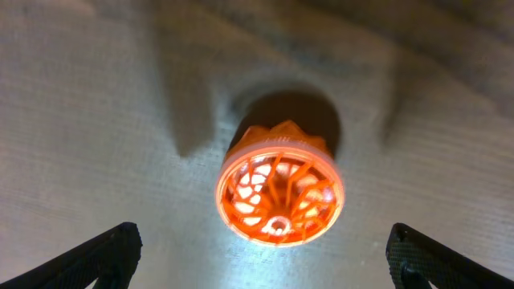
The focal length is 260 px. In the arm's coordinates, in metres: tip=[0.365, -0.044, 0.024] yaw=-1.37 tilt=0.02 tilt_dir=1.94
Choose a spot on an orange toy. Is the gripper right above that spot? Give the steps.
Orange toy: pixel (281, 189)
Where the gripper would land: (257, 222)
Gap right in the picture ~ 0.009 m
Gap up in the picture ~ 0.014 m
Picture right, in the arm's axes = (cos(yaw), sin(yaw)) = (cos(-1.37), sin(-1.37)) = (0.199, -0.980)
Picture up, in the arm's axes = (-sin(yaw), cos(yaw)) = (0.980, 0.199)
Move = gap right * picture right + gap up * picture up = 0.009 * (0.199, -0.980) + 0.014 * (0.980, 0.199) = (0.016, -0.006) m
Goal = tip + move = (0.365, -0.044) + (0.016, -0.006) = (0.381, -0.050) m
Length of the move = sqrt(0.016**2 + (-0.006)**2) = 0.017 m
Lined up (within 0.02 m)? 0.017 < 0.02, so yes
